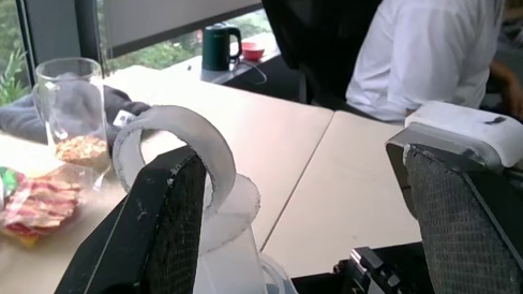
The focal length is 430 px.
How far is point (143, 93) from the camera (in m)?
0.663
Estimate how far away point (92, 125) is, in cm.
44.9
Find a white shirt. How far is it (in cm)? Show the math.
Position in the image: (429, 48)
Edges: (377, 8), (495, 48)
Size in the image = √((495 − 377)² + (48 − 8)²) = 125 px
Physical size ≈ 26.3 cm
Distance = focal length × physical size ÷ size in the image = 430 × 26.3 ÷ 125 = 90.5 cm
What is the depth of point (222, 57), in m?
1.493
